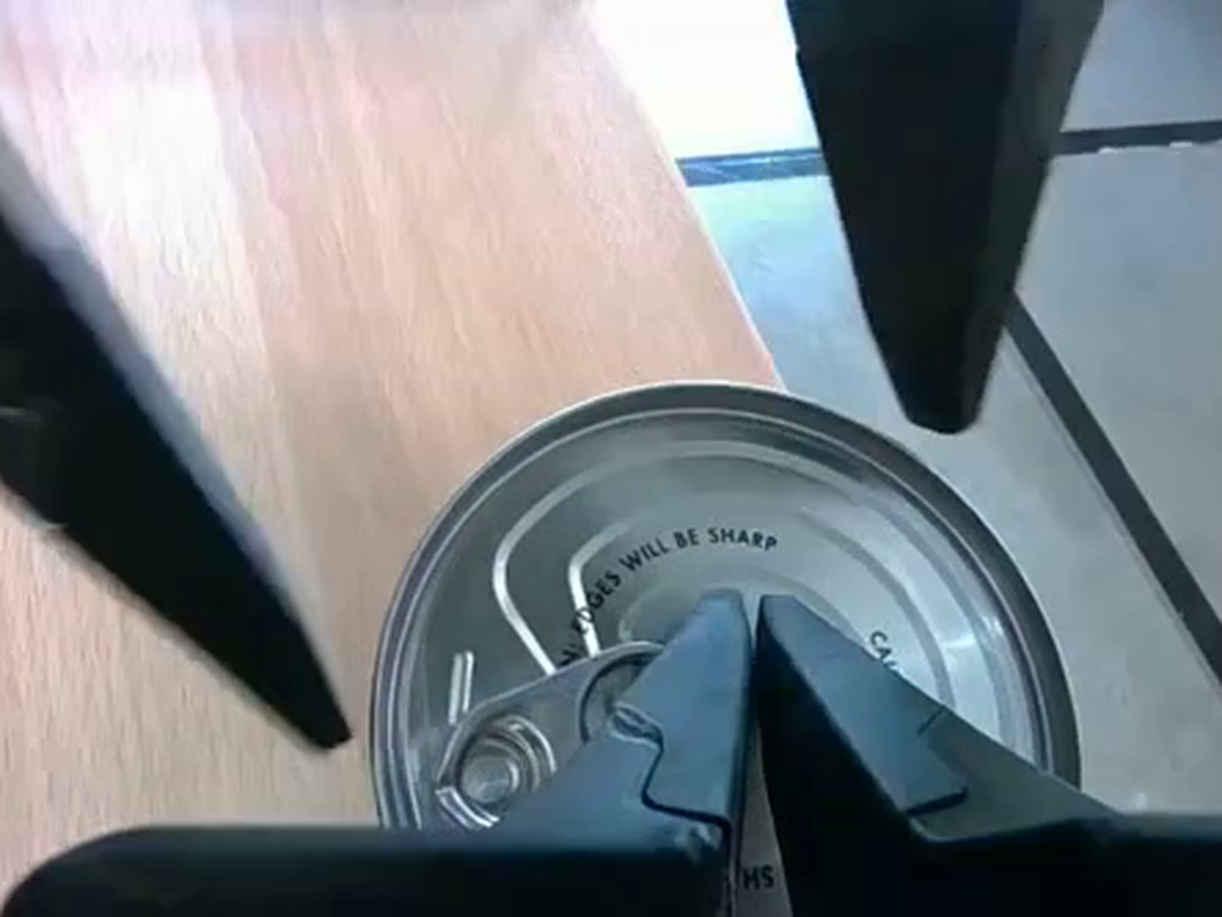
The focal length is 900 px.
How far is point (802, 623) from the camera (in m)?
0.094
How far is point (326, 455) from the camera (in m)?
0.187
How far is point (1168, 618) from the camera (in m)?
1.404
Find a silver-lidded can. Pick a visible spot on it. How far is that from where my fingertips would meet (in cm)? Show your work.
Where the fingertips would meet: at (767, 648), depth ≈ 10.9 cm
Silver-lidded can: at (681, 491), depth ≈ 12.0 cm
Ahead = object depth - fingertip depth = 12.0 - 10.9 = 1.1 cm
Right of the fingertips ≈ -1.0 cm
Down from the fingertips ≈ -1.9 cm
Straight-line distance = sqrt(ahead^2 + right^2 + down^2) = sqrt(1.1^2 + (-1.0)^2 + (-1.9)^2) = 2.4 cm
